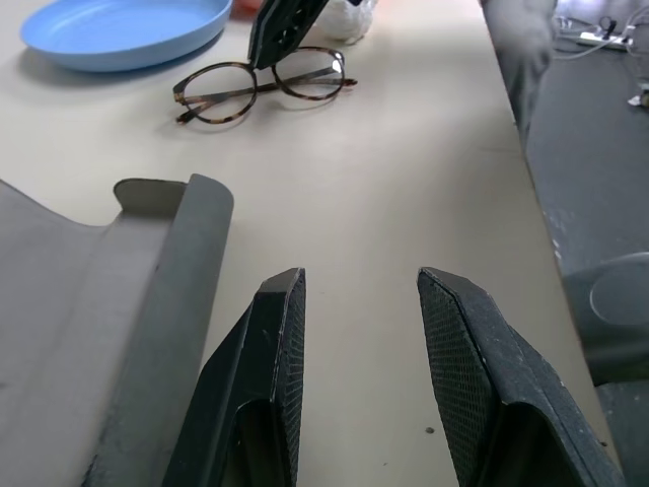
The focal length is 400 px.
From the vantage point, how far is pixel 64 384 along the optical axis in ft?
0.507

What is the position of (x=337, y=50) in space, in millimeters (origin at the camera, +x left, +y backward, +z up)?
(-10, -337, 165)

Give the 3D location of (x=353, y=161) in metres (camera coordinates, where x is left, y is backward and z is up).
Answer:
(-0.017, -0.236, 0.049)

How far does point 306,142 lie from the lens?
0.823 feet

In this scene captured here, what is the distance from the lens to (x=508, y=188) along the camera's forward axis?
0.708ft

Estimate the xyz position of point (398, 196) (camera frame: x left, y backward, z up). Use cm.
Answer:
(-3.9, -21.3, 2.6)

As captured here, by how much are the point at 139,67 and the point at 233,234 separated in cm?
20.8

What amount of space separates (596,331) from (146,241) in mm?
334

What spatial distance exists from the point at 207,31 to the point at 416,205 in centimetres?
24.9

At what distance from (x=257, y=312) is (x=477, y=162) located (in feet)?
0.642

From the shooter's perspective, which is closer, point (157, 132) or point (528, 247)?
point (528, 247)

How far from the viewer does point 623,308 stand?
30.3 centimetres

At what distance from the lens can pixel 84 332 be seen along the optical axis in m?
0.169

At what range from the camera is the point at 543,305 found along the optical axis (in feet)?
0.546

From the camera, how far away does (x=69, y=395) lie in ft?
0.498

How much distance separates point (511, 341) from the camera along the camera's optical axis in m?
0.066

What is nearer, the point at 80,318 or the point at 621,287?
the point at 80,318

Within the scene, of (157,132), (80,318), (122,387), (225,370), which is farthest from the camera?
(157,132)

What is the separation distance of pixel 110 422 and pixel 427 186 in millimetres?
178

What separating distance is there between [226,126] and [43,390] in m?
0.183

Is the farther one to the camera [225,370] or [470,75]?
[470,75]

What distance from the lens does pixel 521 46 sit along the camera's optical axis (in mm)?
804

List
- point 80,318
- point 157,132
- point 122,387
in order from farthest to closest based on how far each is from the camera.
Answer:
point 157,132 > point 80,318 > point 122,387
